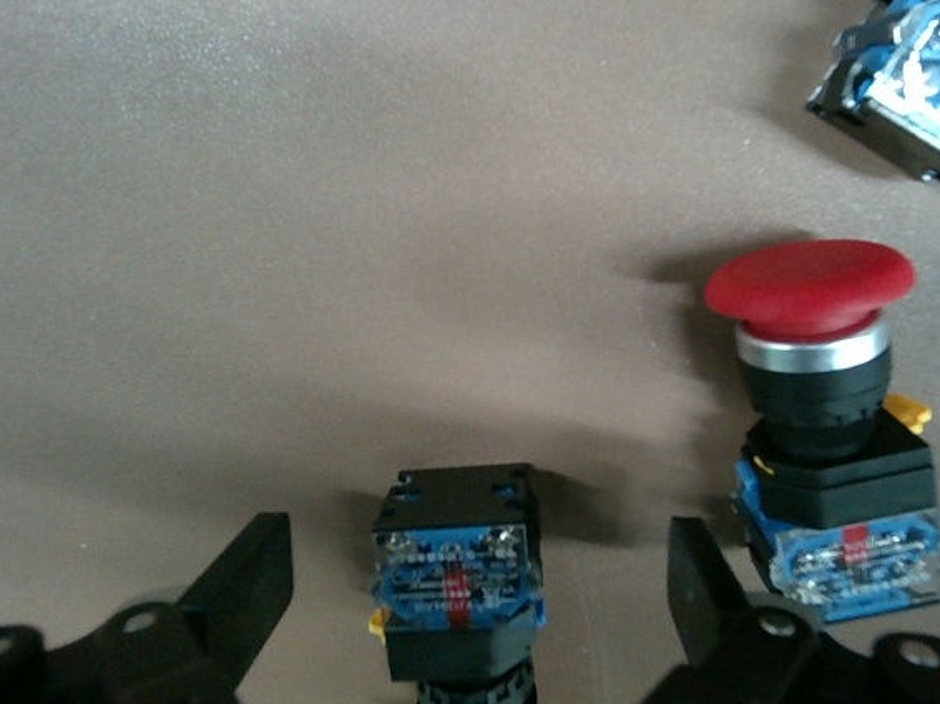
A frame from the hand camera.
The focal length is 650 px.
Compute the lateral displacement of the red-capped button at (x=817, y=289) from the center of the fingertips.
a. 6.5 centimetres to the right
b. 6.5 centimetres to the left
a

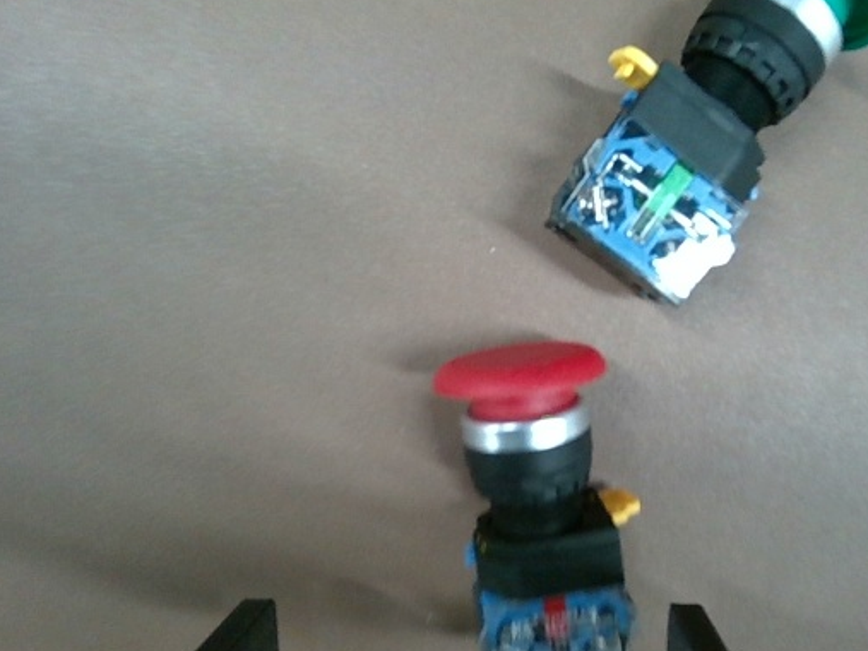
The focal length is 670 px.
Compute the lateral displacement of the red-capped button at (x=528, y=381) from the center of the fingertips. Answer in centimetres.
1.3 centimetres to the right

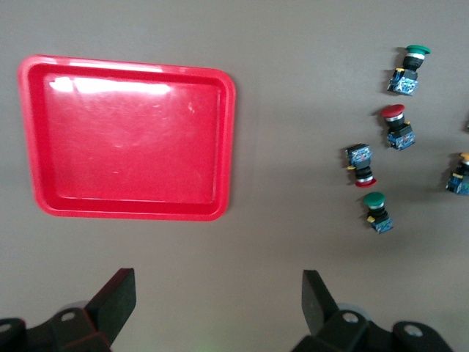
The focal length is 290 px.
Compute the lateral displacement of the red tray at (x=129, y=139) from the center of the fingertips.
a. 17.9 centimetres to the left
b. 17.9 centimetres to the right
a

